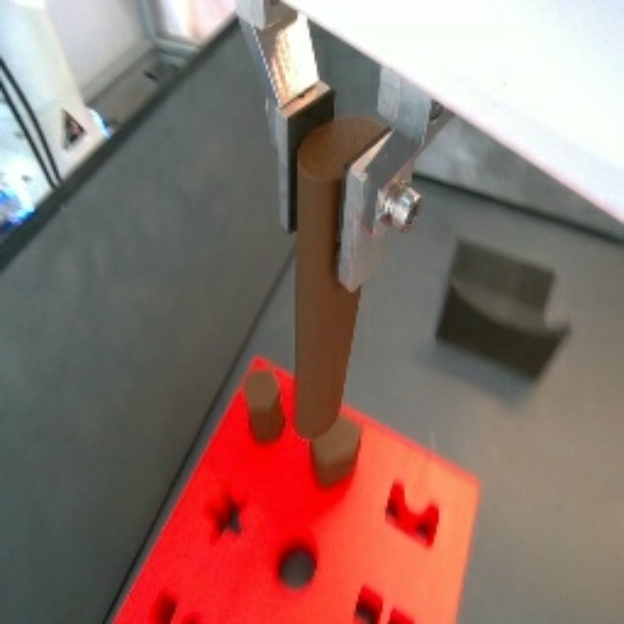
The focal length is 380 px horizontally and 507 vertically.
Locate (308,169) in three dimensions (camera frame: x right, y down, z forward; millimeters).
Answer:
(1, -35, 122)

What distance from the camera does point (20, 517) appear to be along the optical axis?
30.2 centimetres

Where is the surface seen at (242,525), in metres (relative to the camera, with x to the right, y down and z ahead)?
(-0.052, 0.133, 0.321)

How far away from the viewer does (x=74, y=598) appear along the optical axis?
319mm

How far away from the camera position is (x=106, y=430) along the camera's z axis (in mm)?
351

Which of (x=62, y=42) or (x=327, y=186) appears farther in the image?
(x=62, y=42)

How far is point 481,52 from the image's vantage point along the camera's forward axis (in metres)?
0.069

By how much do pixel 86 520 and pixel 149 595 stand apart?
0.273 feet

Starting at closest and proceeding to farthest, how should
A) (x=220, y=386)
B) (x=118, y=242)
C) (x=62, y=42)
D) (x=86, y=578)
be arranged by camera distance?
(x=86, y=578)
(x=118, y=242)
(x=220, y=386)
(x=62, y=42)

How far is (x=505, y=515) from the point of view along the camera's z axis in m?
0.363

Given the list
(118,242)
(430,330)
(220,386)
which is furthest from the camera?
(430,330)

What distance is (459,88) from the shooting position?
7.2cm

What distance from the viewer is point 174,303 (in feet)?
1.346

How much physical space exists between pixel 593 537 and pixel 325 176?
0.397 metres

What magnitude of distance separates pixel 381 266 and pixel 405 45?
45.4 cm

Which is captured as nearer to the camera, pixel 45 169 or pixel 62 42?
pixel 45 169

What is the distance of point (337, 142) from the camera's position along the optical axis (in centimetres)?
12.8

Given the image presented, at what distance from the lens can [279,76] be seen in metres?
0.119

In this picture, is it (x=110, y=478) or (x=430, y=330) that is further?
(x=430, y=330)

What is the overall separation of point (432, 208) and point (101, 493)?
507 mm

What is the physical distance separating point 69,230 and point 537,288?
519 mm

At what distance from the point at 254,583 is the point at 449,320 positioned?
0.958 ft

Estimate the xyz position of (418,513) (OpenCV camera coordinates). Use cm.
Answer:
(9.5, 12.5, 31.9)
